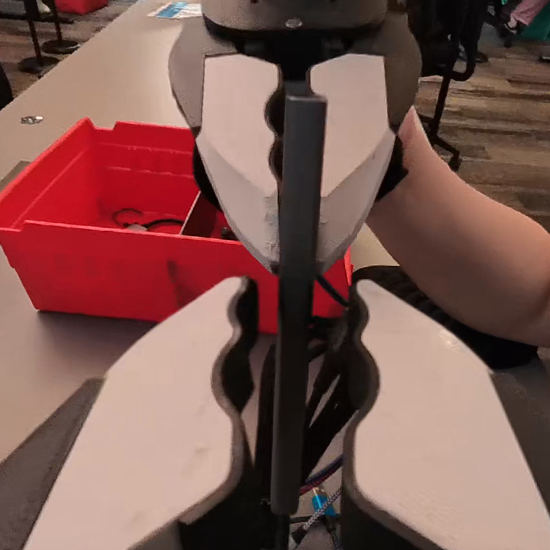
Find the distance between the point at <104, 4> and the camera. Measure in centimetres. Its depth is about 459.4cm.
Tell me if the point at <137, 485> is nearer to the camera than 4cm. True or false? False.
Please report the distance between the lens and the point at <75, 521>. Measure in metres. I'd estimate 0.068m.
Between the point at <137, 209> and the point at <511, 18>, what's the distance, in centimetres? Close to 468.5cm.
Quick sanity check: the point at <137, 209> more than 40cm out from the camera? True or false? True.
